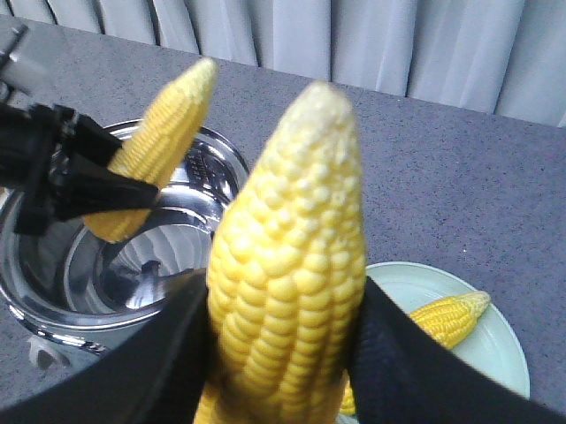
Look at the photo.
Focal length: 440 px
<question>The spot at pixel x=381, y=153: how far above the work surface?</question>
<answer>0.0 centimetres</answer>
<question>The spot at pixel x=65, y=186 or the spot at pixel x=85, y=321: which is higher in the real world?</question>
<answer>the spot at pixel x=65, y=186</answer>
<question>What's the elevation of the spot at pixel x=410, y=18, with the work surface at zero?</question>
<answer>12.5 centimetres</answer>
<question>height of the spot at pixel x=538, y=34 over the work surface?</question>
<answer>11.9 centimetres</answer>
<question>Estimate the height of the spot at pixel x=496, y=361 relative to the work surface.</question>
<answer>1.9 centimetres</answer>
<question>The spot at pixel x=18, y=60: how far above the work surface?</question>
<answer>27.7 centimetres</answer>
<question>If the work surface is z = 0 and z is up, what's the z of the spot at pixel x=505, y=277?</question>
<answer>0.0 centimetres</answer>
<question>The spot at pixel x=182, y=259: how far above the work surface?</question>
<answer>1.6 centimetres</answer>
